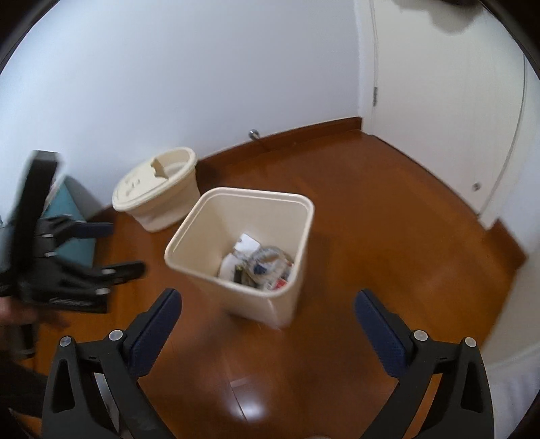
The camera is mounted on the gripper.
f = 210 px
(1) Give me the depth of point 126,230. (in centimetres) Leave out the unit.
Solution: 80.3
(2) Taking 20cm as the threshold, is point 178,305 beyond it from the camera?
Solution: No
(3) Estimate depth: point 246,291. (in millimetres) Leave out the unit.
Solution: 285
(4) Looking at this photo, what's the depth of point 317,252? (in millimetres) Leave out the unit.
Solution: 610
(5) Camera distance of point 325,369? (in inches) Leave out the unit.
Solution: 15.6
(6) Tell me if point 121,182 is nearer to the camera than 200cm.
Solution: Yes
